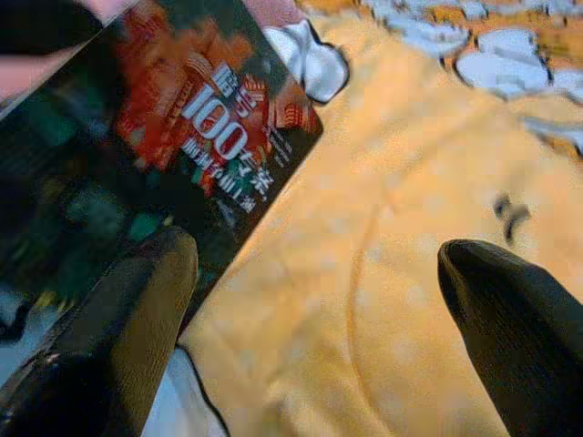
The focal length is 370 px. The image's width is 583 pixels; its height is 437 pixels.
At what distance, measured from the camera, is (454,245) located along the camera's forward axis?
3.71 inches

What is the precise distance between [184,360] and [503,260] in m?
0.213

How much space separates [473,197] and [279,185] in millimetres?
144

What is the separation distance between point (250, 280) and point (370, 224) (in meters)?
0.092

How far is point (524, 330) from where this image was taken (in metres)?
0.068

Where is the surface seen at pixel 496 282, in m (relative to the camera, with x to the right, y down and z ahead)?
(0.042, 0.014, 0.076)

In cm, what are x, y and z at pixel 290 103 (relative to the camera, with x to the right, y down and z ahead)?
(-0.2, -9.4, 30.6)

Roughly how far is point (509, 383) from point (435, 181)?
0.190m

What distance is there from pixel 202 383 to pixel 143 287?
18.9 centimetres

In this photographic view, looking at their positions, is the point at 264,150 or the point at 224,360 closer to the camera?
the point at 224,360

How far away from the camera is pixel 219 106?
25.6cm

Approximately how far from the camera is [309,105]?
12.70 inches

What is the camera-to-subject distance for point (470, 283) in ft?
0.285

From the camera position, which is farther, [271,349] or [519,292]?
[271,349]

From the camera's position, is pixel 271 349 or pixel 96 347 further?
pixel 271 349

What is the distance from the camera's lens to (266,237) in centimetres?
26.5

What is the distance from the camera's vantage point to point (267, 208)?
0.958 ft

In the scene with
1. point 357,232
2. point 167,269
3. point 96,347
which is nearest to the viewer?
point 96,347

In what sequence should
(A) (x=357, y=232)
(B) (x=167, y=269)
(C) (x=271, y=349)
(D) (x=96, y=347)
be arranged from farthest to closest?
(A) (x=357, y=232) > (C) (x=271, y=349) > (B) (x=167, y=269) > (D) (x=96, y=347)

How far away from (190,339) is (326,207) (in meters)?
0.132

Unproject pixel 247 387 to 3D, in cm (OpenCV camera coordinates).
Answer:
(-2.8, 10.6, 22.4)

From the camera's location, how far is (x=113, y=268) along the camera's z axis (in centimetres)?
7.4

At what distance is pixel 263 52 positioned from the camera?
275 mm
